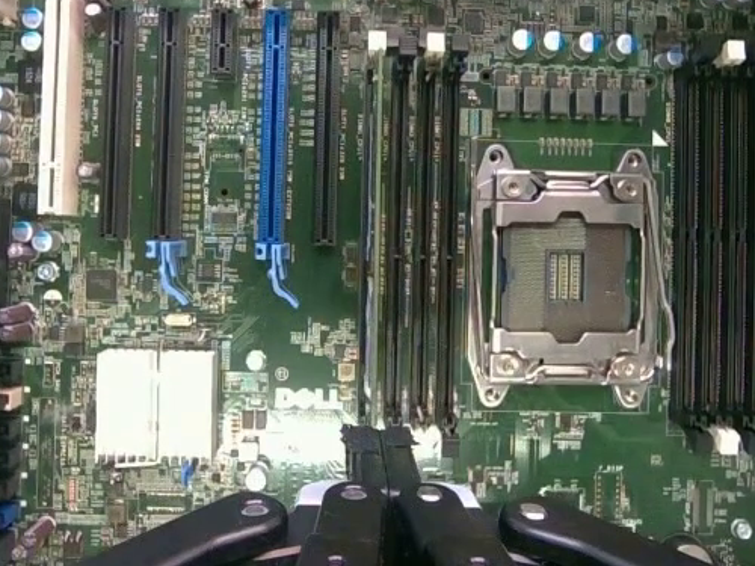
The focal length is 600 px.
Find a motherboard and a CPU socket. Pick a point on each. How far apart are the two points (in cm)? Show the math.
Motherboard: pixel (429, 166), depth ≈ 23.4 cm
CPU socket: pixel (567, 286), depth ≈ 23.3 cm
Difference across the image ≈ 7.1 cm
Depth difference = 23.4 - 23.3 = 0.1 cm
Straight-line distance = √(difference across the image² + depth difference²) = √(7.1² + 0.1²) = 7.1 cm
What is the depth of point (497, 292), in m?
0.232
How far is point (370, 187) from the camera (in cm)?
23.2
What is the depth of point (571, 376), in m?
0.230
